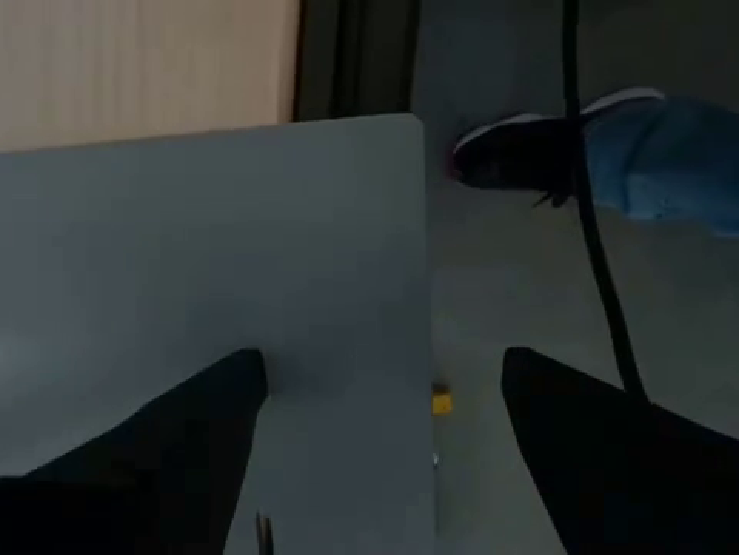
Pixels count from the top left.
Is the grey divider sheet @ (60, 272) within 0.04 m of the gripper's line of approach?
No
